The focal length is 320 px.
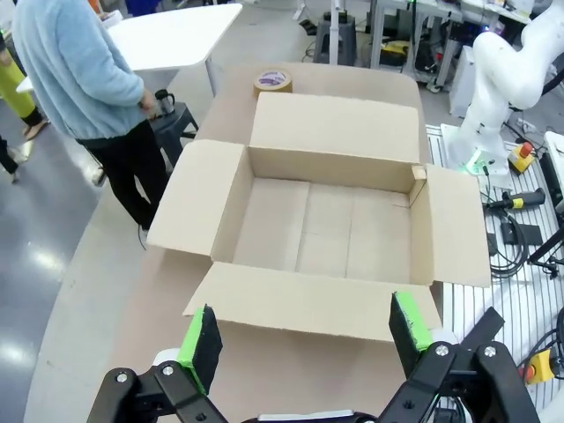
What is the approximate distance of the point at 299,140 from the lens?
2.048 ft

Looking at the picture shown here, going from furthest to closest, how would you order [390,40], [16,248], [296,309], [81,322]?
[390,40]
[16,248]
[81,322]
[296,309]

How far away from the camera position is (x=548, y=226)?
736 mm

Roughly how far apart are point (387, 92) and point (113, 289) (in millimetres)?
1562

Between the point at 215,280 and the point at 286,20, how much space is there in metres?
3.351

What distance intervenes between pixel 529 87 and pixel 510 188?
0.390m

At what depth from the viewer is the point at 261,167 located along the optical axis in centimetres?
67.5

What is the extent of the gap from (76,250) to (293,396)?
172.2cm

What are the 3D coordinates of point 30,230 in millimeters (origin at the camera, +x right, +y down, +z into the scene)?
(-1752, 107, 1749)

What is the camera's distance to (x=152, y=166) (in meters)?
1.218

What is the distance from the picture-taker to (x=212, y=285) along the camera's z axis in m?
0.466

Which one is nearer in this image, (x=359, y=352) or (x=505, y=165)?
(x=359, y=352)

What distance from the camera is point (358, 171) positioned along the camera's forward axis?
63.1 cm

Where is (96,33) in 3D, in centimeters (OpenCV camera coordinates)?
(-48.9, -48.4, 64.9)

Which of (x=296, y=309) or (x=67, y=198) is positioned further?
(x=67, y=198)

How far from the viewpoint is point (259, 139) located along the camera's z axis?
2.070ft

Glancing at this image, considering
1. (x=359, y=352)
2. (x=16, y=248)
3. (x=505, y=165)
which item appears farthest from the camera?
(x=16, y=248)

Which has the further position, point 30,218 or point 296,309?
point 30,218

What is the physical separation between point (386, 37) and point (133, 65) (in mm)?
2101

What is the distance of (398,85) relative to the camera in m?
0.870

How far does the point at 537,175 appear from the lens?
835 mm

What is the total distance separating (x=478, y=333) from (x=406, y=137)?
478 millimetres

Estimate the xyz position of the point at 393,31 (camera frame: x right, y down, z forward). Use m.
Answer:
(0.997, -1.621, 2.366)
